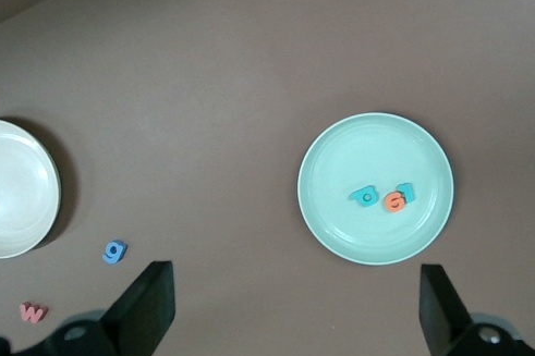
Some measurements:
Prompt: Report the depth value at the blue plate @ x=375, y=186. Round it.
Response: Close to 56 cm.

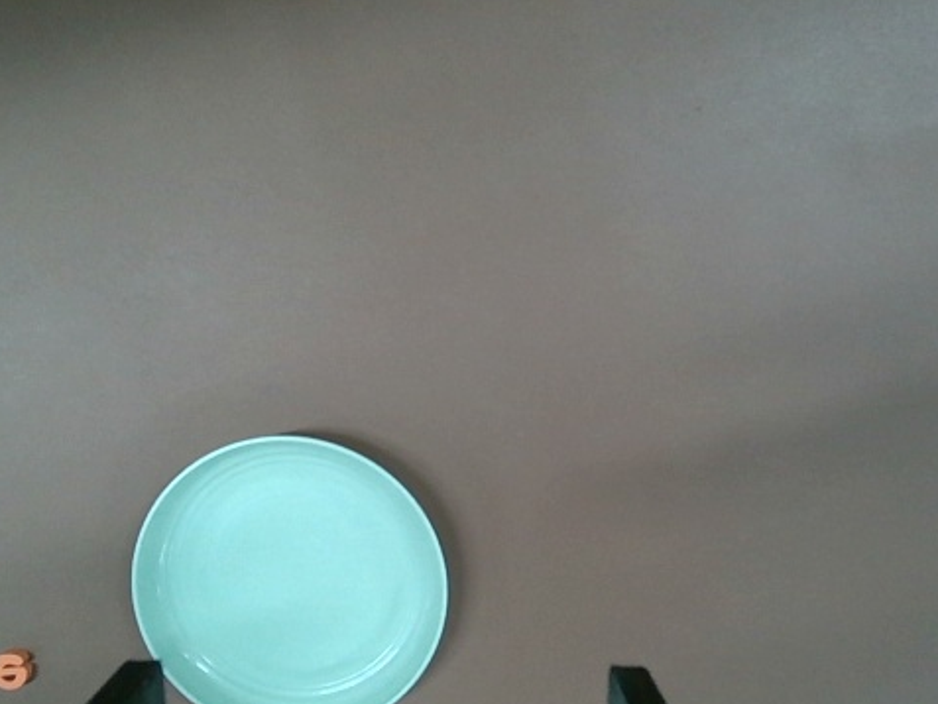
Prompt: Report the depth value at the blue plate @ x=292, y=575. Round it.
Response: Close to 50 cm.

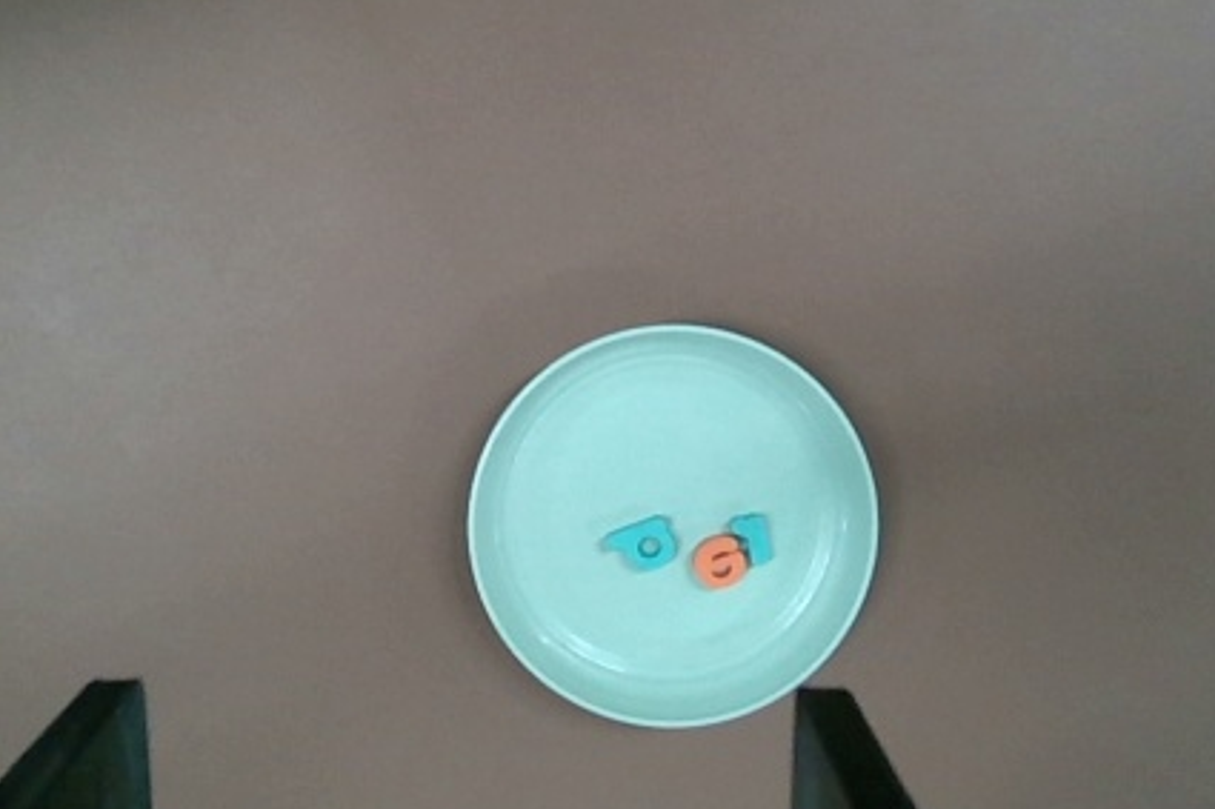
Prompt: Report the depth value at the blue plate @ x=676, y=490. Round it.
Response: Close to 56 cm.

